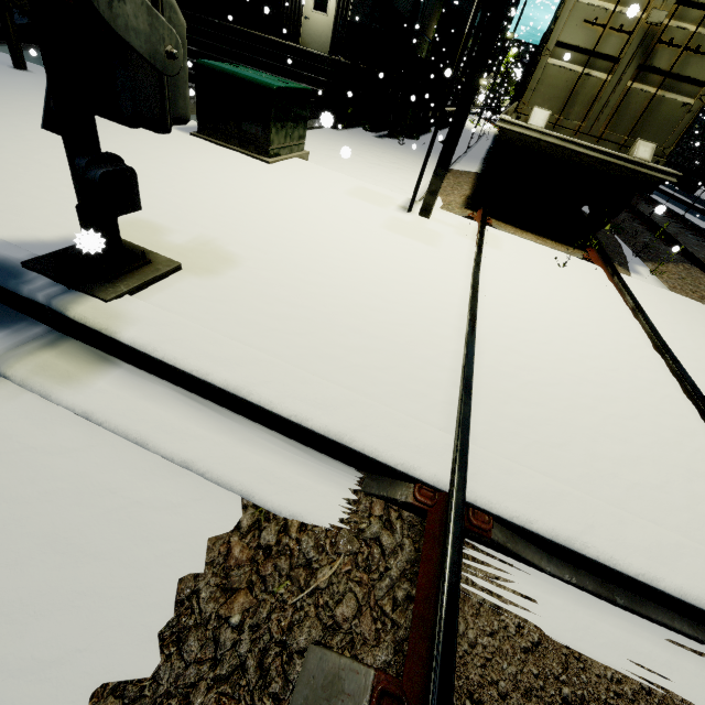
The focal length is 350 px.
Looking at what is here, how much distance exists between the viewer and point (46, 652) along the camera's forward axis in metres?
1.26

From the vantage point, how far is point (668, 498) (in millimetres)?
2186

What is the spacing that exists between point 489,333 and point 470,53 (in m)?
43.2

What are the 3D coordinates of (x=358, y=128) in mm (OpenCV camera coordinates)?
(208, -7706, 12117)

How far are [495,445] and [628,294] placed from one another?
3962 millimetres

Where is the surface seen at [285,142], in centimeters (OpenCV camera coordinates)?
(-114, -359, 603)

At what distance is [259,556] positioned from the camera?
1626 millimetres

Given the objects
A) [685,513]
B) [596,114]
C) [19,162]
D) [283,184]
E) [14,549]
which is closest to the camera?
[14,549]

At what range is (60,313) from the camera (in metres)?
2.20

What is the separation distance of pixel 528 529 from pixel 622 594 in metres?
0.59

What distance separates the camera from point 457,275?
4.02 m

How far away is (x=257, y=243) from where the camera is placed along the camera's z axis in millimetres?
3461

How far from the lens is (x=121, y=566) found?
150cm

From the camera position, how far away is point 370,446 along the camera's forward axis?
1.93 m

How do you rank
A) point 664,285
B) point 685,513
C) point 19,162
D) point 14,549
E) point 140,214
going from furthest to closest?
point 664,285 > point 19,162 > point 140,214 > point 685,513 > point 14,549

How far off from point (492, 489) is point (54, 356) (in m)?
2.67

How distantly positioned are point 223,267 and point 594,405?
3211 mm

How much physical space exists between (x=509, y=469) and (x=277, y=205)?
3907 millimetres

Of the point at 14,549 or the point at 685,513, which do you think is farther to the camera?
the point at 685,513

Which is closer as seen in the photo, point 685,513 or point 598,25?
point 685,513

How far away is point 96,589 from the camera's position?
142 centimetres

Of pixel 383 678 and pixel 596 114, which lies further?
pixel 596 114

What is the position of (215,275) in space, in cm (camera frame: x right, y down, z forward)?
(-112, -62, 287)
